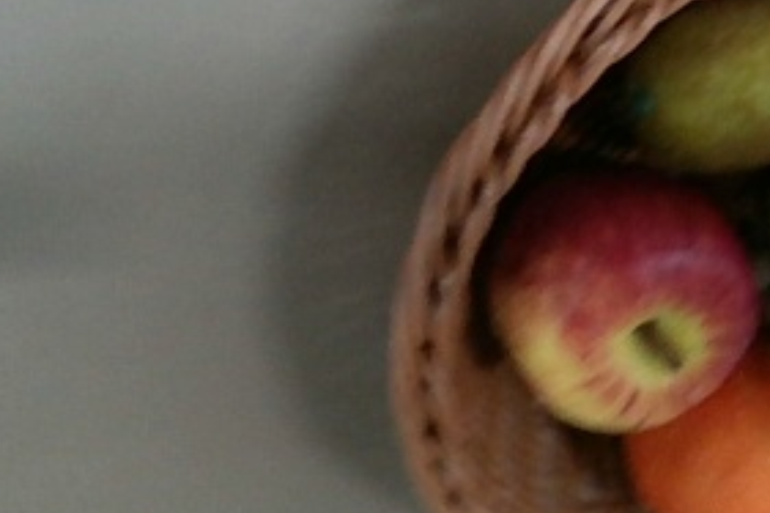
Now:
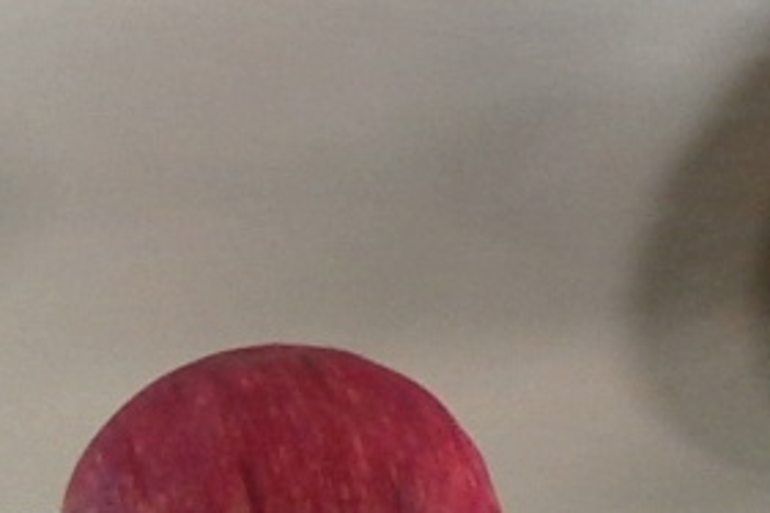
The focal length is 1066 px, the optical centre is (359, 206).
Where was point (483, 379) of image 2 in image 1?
[93, 418]
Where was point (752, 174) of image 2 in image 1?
[385, 174]
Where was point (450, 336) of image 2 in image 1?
[39, 364]
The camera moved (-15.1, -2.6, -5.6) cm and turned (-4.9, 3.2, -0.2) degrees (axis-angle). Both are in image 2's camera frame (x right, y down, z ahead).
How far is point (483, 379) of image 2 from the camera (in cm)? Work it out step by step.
Same point in image 1: (93, 418)
Lens distortion: small
Without the rotation = (93, 418) rotated by (4.9, -3.2, 0.2) degrees = (32, 326)
Parallax in x = 32 - 483 = -451 px
Pixels from centre = 32 - 359 = -327 px
Depth = (focal length × move right - pixels from centre × move ahead) / parallax = (1066 × (-15.1) - (-327) × (-5.6)) / (-451) = (-16096.6 - 1831.2) / (-451) = -17927.8 / (-451) = 39.8 cm
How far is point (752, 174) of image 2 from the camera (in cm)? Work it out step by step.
Same point in image 1: (385, 174)
Lens distortion: small
Without the rotation = (385, 174) rotated by (4.9, -3.2, 0.2) degrees = (326, 82)
Parallax in x = 326 - 752 = -426 px
Pixels from centre = 326 - 359 = -33 px
Depth = (focal length × move right - pixels from centre × move ahead) / parallax = (1066 × (-15.1) - (-33) × (-5.6)) / (-426) = (-16096.6 - 184.8) / (-426) = -16281.4 / (-426) = 38.2 cm
